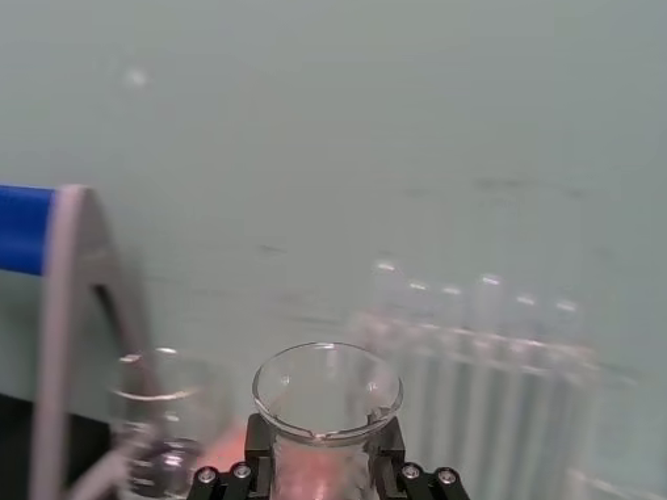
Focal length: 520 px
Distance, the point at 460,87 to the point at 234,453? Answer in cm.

About 33.8 centimetres.

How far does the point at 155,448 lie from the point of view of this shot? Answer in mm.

About 400 millimetres.

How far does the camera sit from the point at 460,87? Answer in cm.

About 37.0 centimetres.

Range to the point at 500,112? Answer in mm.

About 366 millimetres.

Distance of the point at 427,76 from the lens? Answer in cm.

About 37.5 centimetres.

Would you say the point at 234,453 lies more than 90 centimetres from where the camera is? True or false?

False.

